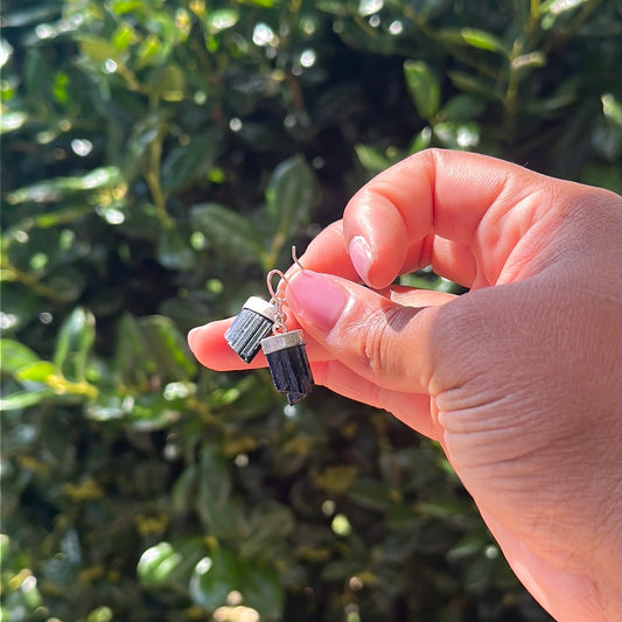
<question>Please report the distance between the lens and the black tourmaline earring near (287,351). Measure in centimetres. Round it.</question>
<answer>Roughly 27 cm.</answer>
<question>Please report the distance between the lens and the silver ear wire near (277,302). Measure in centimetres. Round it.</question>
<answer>Roughly 29 cm.</answer>
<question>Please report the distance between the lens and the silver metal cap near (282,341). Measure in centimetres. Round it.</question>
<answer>Roughly 27 cm.</answer>
